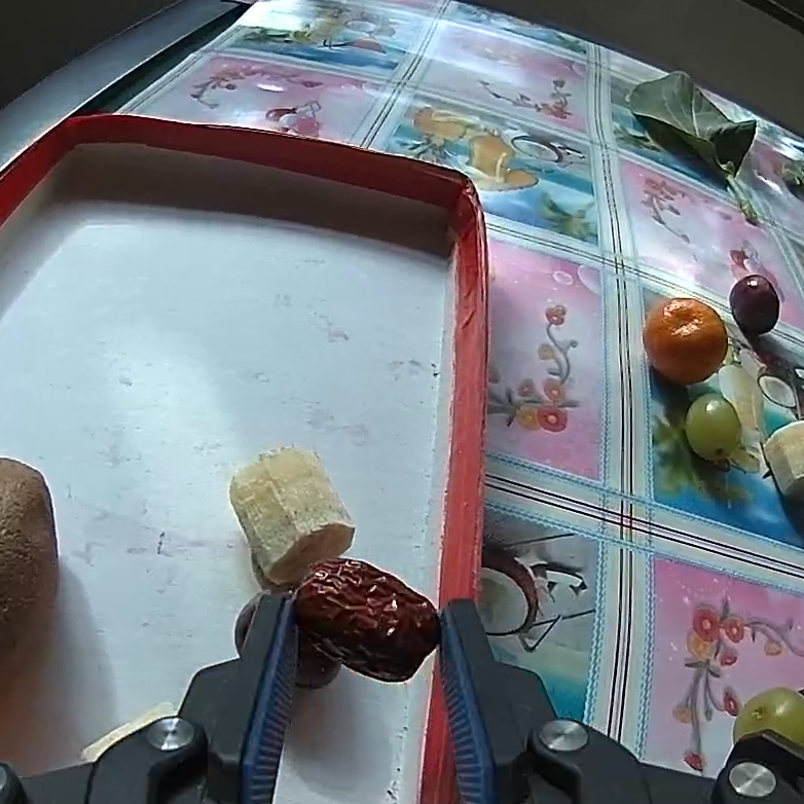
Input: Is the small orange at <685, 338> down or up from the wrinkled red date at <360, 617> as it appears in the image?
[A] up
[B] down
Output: A
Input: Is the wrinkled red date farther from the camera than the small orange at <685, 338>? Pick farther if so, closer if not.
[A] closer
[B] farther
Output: A
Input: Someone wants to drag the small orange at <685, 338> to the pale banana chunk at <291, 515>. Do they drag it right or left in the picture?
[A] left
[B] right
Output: A
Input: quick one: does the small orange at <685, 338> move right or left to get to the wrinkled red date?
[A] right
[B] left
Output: B
